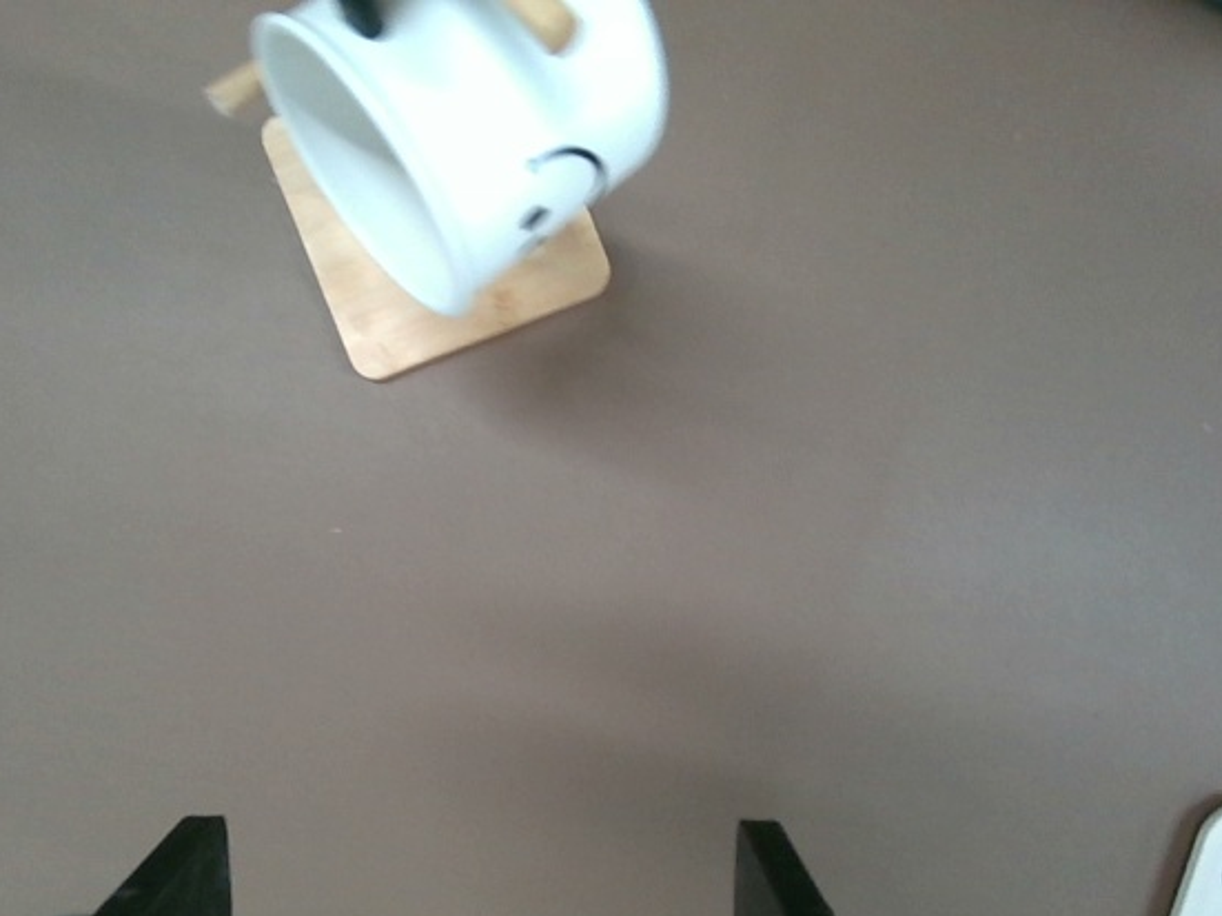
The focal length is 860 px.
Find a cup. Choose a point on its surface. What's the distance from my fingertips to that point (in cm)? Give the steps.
Where the fingertips would meet: at (483, 866), depth ≈ 16.4 cm
Cup: at (453, 138), depth ≈ 21.7 cm
Ahead = object depth − fingertip depth = 21.7 − 16.4 = 5.3 cm
Right of the fingertips ≈ -1.1 cm
Down from the fingertips ≈ -16.5 cm
Distance = √(ahead² + right² + down²) = √(5.3² + (-1.1)² + (-16.5)²) = 17.4 cm
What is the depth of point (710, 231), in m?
0.51
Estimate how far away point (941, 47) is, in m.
0.51
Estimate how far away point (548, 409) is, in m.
0.52
